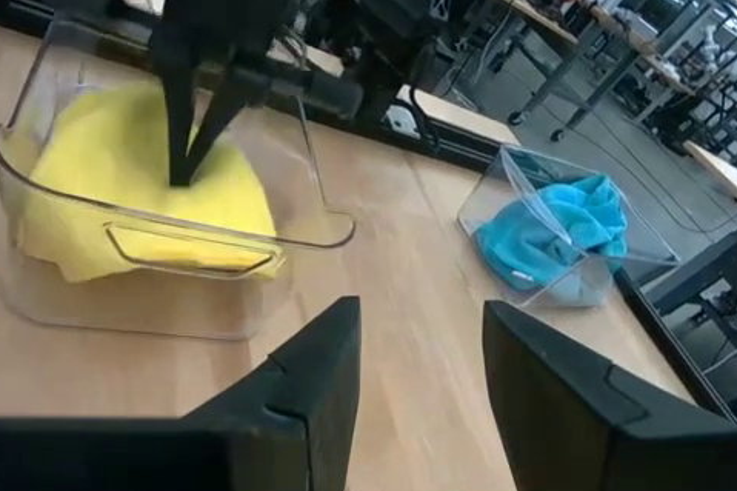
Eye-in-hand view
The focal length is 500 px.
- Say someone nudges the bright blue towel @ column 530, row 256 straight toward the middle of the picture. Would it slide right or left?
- Left
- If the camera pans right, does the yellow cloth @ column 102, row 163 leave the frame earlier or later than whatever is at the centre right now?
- Earlier
